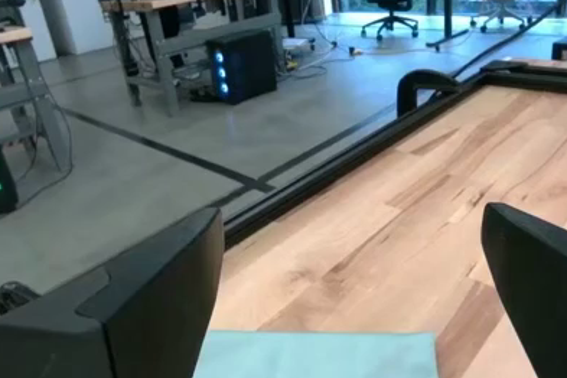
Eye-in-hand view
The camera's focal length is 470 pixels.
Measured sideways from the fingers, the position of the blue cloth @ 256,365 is 4.4cm left.
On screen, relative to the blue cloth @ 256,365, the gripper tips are higher.
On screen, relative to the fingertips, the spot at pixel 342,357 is lower.
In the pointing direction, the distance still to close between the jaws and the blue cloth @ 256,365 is 13.6cm.
